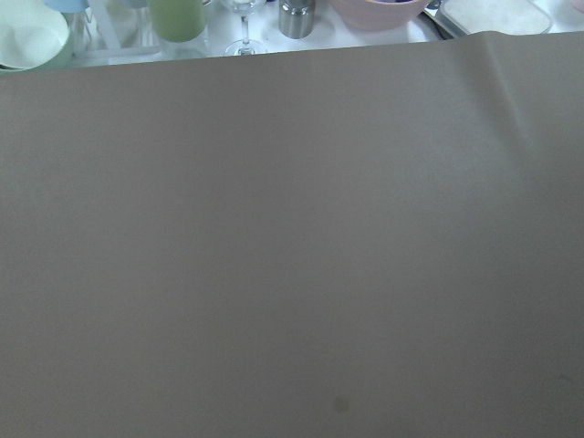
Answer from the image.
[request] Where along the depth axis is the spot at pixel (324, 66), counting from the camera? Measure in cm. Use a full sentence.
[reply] Looking through the camera, the spot at pixel (324, 66) is about 54.2 centimeters away.
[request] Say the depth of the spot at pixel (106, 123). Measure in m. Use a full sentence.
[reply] The spot at pixel (106, 123) appears at a camera distance of 0.495 meters.
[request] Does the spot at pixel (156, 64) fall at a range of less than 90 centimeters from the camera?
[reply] Yes
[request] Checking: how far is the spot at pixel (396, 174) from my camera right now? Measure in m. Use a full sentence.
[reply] The distance from the camera to the spot at pixel (396, 174) is 0.491 meters.
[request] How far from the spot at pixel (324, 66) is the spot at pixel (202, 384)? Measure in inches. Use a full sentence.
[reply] Measured point to point, the spot at pixel (202, 384) and the spot at pixel (324, 66) are 15.7 inches apart.
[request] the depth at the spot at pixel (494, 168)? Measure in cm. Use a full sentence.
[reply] From where the picture was taken, the spot at pixel (494, 168) is about 50.0 centimeters away.
